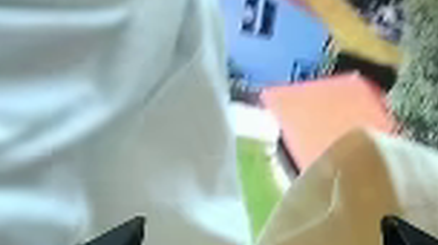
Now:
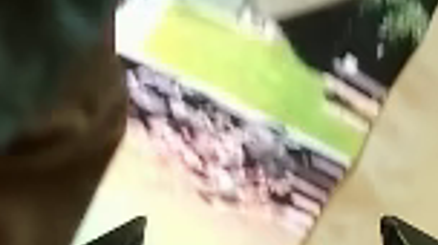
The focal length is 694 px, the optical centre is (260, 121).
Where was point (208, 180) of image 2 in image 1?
out of view
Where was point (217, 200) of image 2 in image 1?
out of view
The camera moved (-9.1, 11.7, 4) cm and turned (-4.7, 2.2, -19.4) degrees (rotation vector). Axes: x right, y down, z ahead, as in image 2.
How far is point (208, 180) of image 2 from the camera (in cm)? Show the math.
Match in image 1: out of view, so can't triangulate
Estimated depth ≈ 30.6 cm
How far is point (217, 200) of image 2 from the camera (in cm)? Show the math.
Match in image 1: out of view, so can't triangulate
Estimated depth ≈ 30.8 cm
